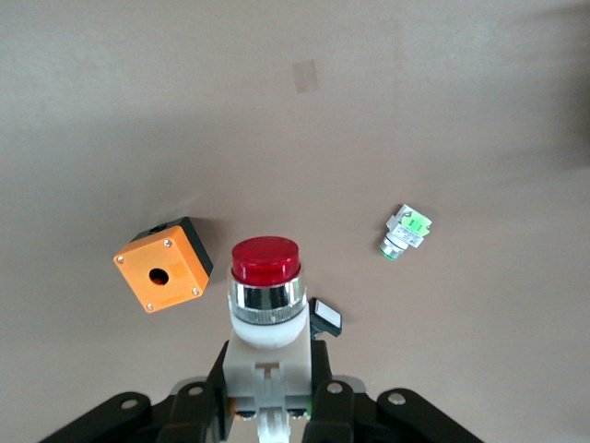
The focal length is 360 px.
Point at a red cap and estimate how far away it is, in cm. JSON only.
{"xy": [265, 260], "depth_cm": 11.7}
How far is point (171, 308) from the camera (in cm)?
47.9
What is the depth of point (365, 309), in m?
0.483
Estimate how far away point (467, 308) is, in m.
0.485
